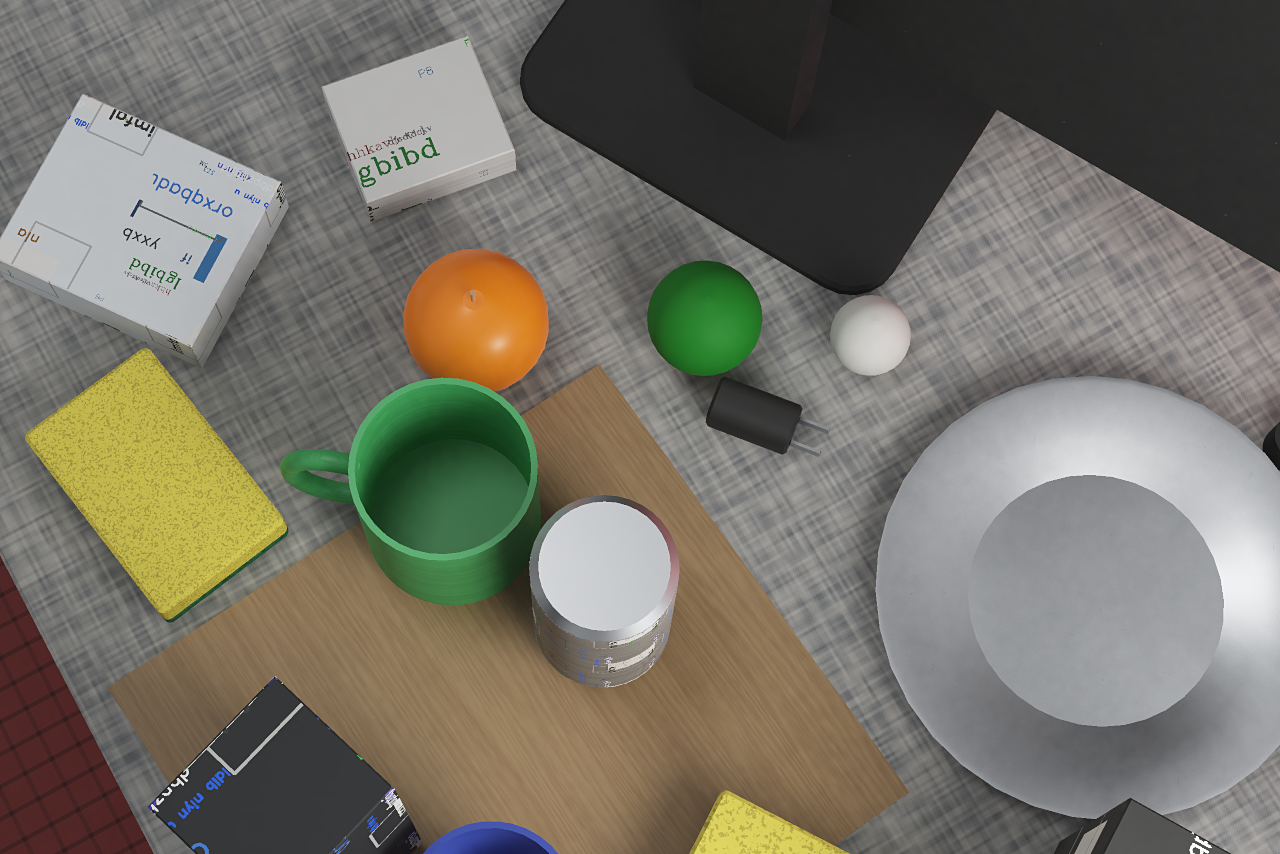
Q: Tell me how far into the scene the spot at [1008, 127] sits, measured from the camera.
Options: 1.3 meters | 0.7 meters
A: 1.3 meters
Q: how far is the sponge at [157, 484] from the plate at [1089, 596] in real life
Options: 0.3 meters | 1.0 meters | 0.7 meters | 0.5 meters
A: 0.5 meters
Q: In the actual world, the mug at [437, 489] is how far from the box at [141, 230]?
Options: 0.2 meters | 0.4 meters
A: 0.2 meters
Q: Camera distance of the mug at [437, 489]?
Options: 0.7 meters | 1.2 meters
A: 1.2 meters
Q: please estimate depth for the spot at [199, 159]
Options: 1.9 meters | 1.2 meters
A: 1.2 meters
